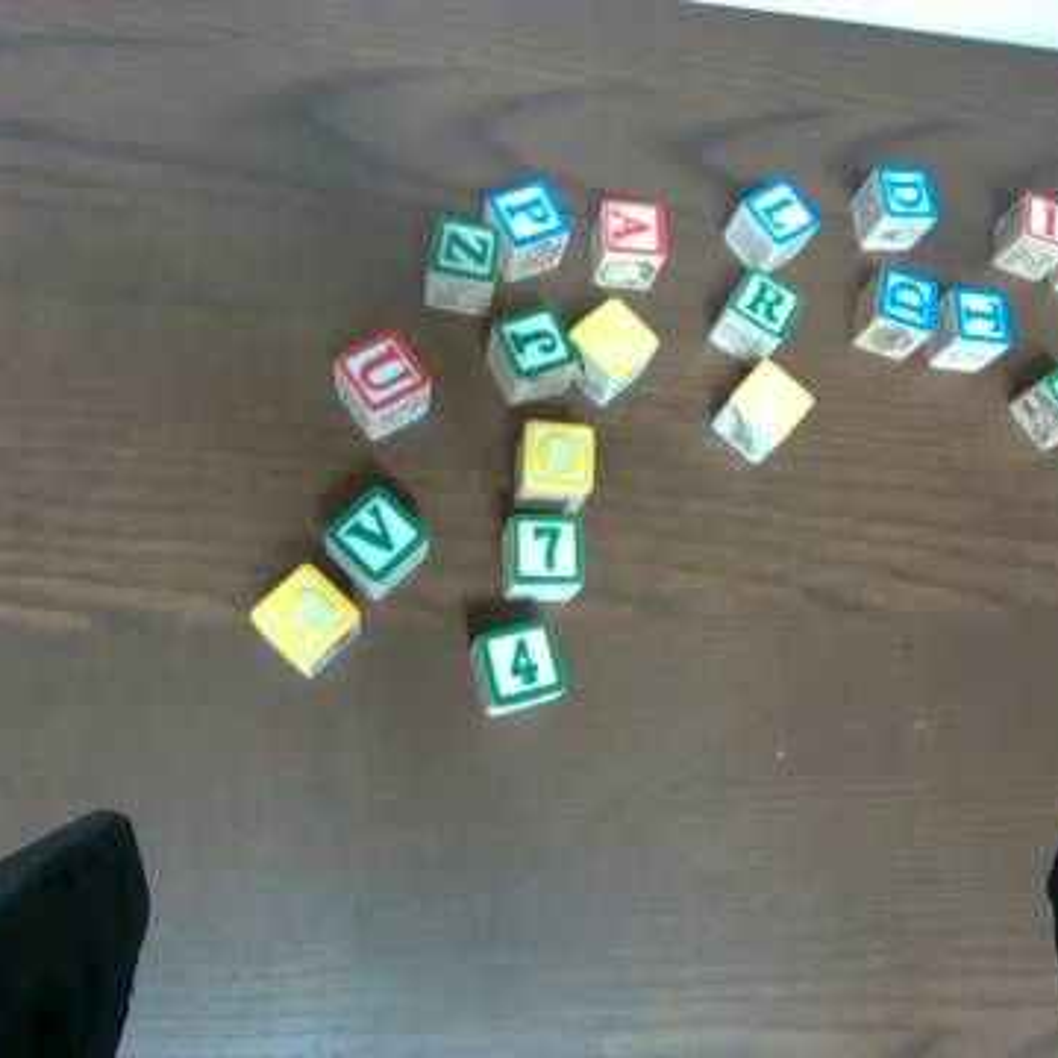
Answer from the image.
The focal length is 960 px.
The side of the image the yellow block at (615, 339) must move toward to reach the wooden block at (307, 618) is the left.
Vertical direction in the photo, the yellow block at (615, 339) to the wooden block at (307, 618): down.
